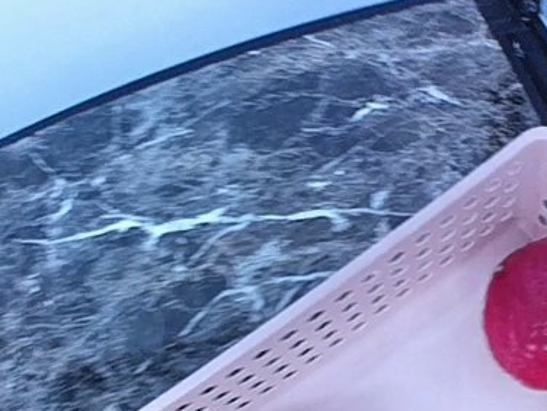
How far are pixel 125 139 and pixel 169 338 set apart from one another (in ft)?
0.584

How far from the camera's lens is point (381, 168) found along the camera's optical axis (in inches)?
12.68

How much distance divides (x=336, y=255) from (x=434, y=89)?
0.142 metres

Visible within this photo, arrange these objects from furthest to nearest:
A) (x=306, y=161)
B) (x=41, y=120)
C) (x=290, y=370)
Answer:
1. (x=41, y=120)
2. (x=306, y=161)
3. (x=290, y=370)

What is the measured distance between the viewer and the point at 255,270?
1.027 feet

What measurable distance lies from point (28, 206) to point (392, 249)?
0.327 metres

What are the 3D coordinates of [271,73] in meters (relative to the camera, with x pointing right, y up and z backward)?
(-0.001, 0.104, -0.387)

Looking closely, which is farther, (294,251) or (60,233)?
(60,233)

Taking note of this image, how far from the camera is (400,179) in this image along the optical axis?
314 millimetres

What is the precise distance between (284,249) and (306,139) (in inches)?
3.29

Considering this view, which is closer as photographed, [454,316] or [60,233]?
[454,316]

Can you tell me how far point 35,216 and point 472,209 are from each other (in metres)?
0.340

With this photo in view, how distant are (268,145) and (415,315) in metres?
0.159

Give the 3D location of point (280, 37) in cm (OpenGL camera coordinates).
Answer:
(0.7, 14.5, -41.4)

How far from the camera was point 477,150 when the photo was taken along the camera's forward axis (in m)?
0.308

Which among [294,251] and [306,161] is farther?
[306,161]

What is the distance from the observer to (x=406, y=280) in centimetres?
24.6

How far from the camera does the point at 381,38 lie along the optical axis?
375mm

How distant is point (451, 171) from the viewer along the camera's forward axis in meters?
0.307

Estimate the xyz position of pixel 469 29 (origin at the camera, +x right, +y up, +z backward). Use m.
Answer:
(0.153, 0.139, -0.357)

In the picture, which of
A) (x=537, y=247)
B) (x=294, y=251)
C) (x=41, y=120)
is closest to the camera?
(x=537, y=247)

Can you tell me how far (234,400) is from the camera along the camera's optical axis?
24.1 centimetres

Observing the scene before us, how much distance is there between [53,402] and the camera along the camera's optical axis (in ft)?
1.009
